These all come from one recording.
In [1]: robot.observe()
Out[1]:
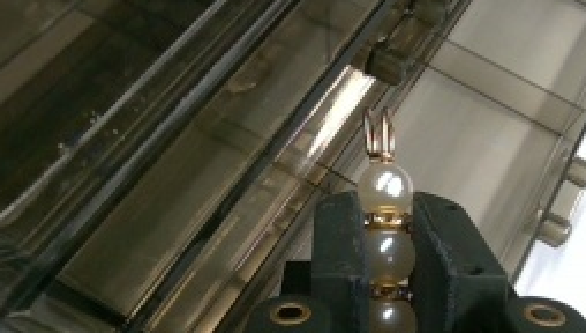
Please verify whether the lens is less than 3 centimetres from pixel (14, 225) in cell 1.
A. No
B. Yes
A
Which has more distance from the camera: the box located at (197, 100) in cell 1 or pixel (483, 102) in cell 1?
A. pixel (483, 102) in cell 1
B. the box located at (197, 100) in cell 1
A
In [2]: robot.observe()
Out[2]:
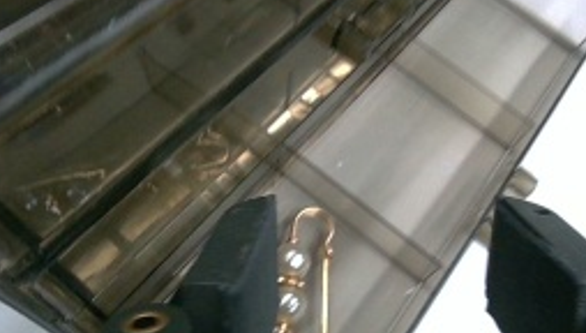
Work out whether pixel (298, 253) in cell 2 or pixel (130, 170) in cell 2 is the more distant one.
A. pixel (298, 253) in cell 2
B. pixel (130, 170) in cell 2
A
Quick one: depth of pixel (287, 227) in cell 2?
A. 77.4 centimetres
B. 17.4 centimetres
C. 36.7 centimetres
B
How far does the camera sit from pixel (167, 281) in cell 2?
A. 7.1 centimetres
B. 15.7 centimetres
B
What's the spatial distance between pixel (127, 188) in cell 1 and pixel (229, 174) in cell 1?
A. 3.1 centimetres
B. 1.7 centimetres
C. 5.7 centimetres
A
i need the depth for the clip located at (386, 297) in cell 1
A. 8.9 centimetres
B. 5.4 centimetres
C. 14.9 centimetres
A
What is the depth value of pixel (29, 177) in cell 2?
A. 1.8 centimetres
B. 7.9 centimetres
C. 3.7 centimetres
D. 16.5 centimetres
B
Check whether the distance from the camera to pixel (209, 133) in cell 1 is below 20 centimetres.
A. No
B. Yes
B
